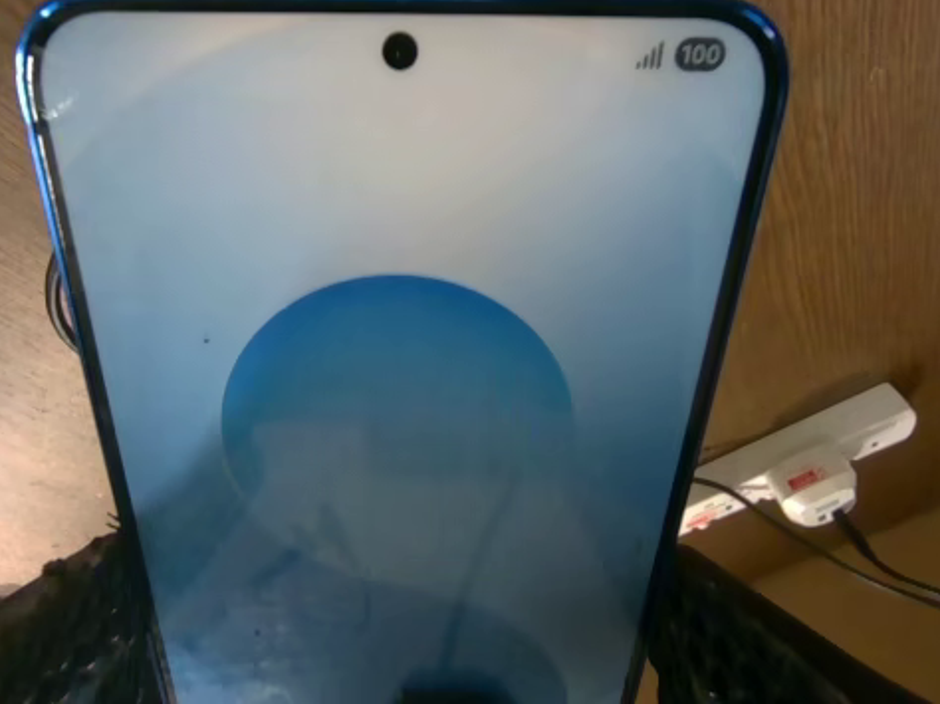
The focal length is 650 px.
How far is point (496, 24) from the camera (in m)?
0.061
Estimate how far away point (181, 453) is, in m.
0.080
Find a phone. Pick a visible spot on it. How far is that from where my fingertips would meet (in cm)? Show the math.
Where the fingertips would meet: at (407, 576), depth ≈ 9.5 cm
Phone: at (401, 197), depth ≈ 6.7 cm
Ahead = object depth - fingertip depth = 6.7 - 9.5 = -2.8 cm
Right of the fingertips ≈ 0.0 cm
Down from the fingertips ≈ -5.0 cm
Straight-line distance = √(ahead² + right² + down²) = √((-2.8)² + 0.0² + (-5.0)²) = 5.7 cm
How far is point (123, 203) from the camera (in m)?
0.067
